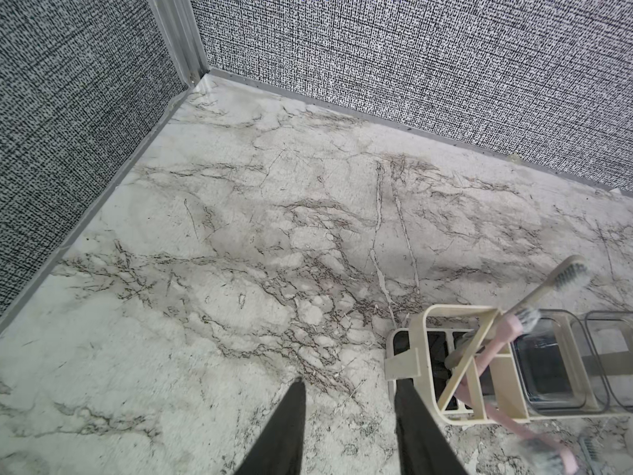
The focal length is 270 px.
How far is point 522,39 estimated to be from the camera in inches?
13.73

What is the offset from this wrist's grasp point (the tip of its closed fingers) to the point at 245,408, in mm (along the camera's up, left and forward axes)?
(-105, 79, 173)

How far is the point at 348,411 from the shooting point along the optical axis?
26.5cm

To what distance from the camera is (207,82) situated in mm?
484

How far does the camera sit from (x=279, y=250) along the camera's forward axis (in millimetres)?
344

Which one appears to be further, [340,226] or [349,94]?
[349,94]

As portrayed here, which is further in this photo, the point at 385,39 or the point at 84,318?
the point at 385,39

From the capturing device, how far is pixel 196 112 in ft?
1.470

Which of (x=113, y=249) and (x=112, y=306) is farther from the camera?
(x=113, y=249)

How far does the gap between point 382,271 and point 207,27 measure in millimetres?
485

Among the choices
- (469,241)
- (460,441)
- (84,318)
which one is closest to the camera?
(460,441)

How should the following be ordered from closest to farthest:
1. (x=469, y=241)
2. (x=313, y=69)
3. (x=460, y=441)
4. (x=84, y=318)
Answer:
1. (x=460, y=441)
2. (x=84, y=318)
3. (x=469, y=241)
4. (x=313, y=69)

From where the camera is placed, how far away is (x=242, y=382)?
0.907ft

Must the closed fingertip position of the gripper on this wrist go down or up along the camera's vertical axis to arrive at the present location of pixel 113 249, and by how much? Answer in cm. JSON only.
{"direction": "up", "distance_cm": 3.8}

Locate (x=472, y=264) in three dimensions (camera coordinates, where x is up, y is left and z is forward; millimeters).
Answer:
(-35, -217, 343)

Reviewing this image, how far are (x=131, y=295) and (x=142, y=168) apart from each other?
0.554 feet

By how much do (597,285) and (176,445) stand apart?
545 millimetres

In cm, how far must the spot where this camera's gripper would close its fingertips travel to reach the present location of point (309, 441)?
20.8

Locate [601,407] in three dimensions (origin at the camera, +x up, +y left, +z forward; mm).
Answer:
(-127, -228, 184)

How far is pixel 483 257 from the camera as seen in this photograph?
1.144 feet

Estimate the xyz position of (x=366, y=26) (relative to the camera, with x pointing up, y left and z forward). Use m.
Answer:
(0.300, -0.078, 0.402)

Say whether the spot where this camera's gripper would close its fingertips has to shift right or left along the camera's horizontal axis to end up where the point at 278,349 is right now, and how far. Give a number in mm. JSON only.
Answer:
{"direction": "left", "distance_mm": 50}

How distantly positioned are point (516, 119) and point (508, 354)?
1.358 ft

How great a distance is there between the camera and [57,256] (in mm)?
327

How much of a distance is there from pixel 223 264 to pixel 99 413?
0.163 m

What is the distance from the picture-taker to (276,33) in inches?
17.90
